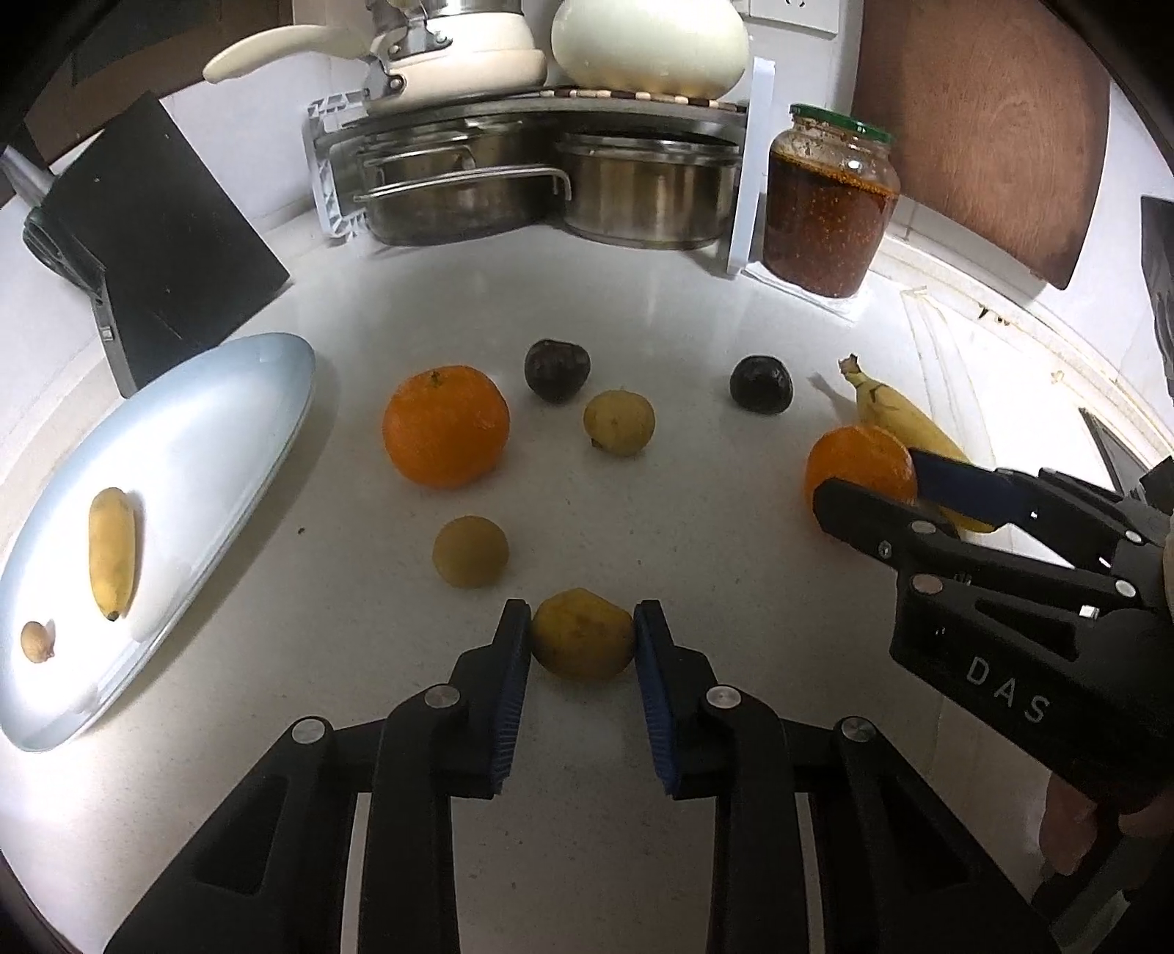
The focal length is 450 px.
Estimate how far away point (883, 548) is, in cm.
10.4
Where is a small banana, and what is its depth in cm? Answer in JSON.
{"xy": [882, 405], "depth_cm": 17.1}
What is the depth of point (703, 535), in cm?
15.6
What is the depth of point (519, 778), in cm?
10.6
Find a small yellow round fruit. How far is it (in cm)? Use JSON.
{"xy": [585, 637], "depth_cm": 10.8}
